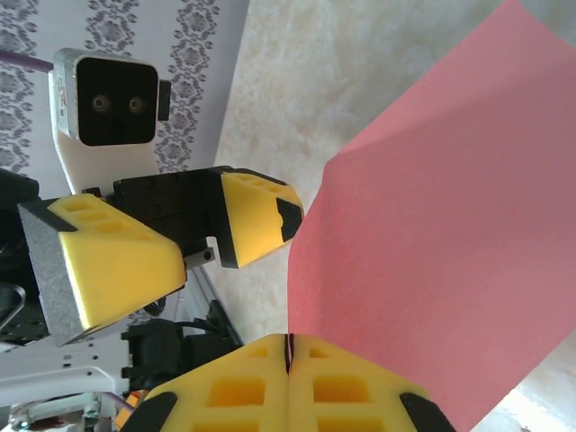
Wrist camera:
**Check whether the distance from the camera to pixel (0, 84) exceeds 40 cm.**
yes

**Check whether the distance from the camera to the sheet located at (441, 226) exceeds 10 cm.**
yes

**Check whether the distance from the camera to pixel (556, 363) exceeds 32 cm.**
no

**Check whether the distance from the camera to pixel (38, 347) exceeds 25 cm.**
yes

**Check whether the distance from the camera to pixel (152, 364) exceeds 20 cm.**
yes

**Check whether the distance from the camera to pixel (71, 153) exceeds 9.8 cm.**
yes

